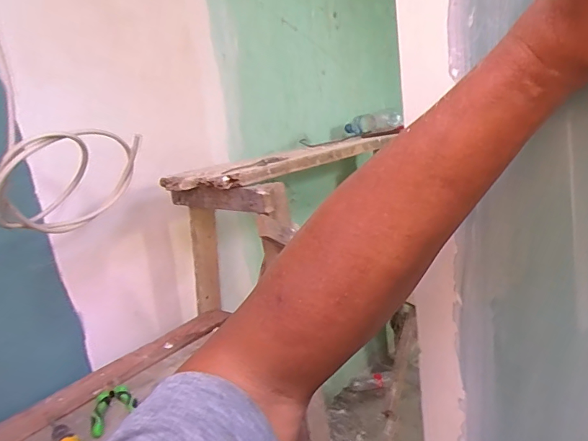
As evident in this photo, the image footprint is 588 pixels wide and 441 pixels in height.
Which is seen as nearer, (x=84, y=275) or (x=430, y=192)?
(x=430, y=192)

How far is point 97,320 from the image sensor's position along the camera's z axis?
121.1 centimetres

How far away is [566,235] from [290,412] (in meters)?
0.211

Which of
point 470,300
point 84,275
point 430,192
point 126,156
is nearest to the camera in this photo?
point 430,192

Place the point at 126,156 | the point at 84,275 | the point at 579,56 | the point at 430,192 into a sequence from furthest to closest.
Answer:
the point at 84,275 → the point at 126,156 → the point at 430,192 → the point at 579,56

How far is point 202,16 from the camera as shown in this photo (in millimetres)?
1355

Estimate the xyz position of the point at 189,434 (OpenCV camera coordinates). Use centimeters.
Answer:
(-5.3, 11.0, 23.0)

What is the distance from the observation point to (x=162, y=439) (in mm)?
228

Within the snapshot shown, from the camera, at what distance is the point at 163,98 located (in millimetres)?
1276

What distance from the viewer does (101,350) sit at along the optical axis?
4.069 feet

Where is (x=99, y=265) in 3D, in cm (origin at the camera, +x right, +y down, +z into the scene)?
(-49.1, 11.4, 114.8)

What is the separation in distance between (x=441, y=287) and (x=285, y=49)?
1285mm

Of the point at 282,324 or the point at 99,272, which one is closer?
the point at 282,324

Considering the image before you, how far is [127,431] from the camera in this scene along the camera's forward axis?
23.5 centimetres

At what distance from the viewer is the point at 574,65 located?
18.6cm

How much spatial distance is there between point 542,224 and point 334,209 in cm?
14.7

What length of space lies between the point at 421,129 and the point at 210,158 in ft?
3.899

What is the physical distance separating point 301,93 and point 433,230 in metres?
1.373

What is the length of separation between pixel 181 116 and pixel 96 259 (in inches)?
18.55

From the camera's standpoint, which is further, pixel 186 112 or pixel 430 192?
pixel 186 112

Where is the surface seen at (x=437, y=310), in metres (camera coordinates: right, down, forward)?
(0.125, 0.078, 0.369)

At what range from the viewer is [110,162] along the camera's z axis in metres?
0.972

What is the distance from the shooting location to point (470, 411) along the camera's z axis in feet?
1.216
